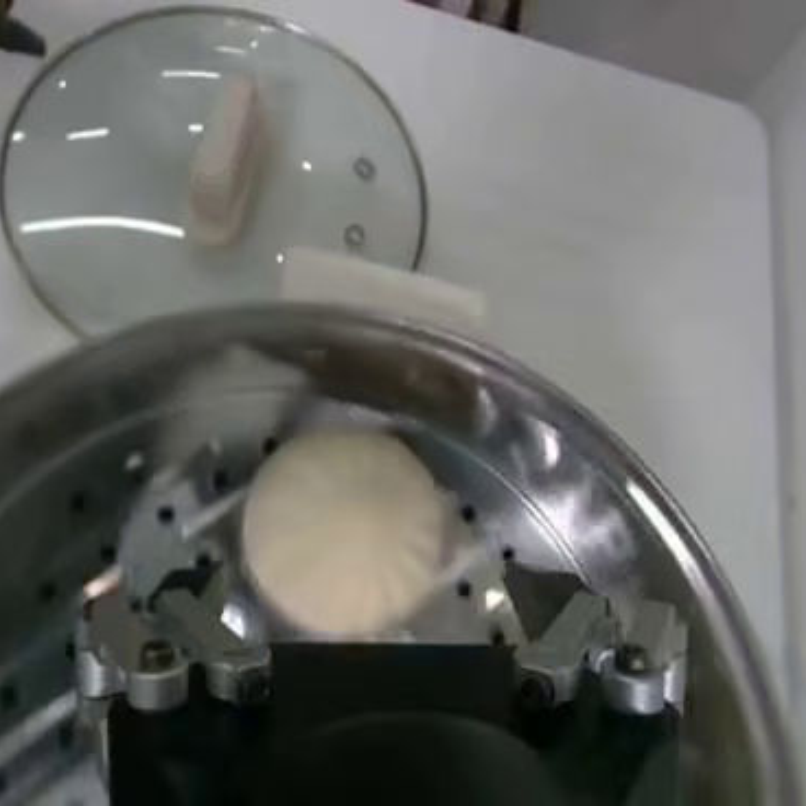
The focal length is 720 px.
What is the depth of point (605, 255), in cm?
52.6
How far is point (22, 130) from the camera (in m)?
0.47
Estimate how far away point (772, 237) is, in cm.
56.2
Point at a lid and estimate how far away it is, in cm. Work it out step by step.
Location: (112, 121)
Opposite edges: (0, 195), (398, 120)
Apparent size = √((398 - 0)² + (195 - 120)²) = 405 px
Actual size ≈ 27.7 cm
Depth = focal length × actual size / apparent size = 720 × 27.7 / 405 = 49.2 cm
